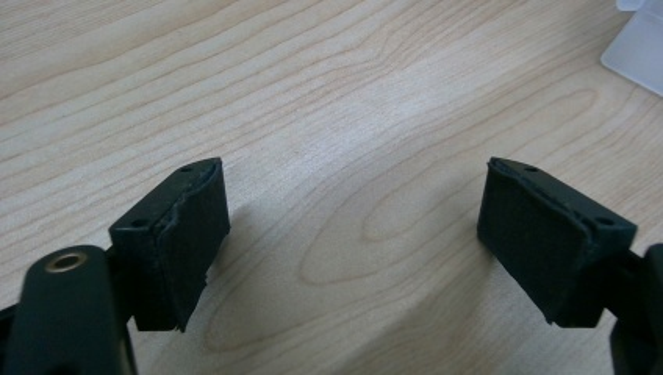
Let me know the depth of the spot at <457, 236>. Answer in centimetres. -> 10.3 cm
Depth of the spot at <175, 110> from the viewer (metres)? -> 0.121 m
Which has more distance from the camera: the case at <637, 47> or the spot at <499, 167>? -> The case at <637, 47>
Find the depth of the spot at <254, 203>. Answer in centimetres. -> 10.7 cm
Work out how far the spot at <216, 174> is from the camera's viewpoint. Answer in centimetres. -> 8.6 cm
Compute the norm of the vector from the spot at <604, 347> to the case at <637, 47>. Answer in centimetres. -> 11.1 cm
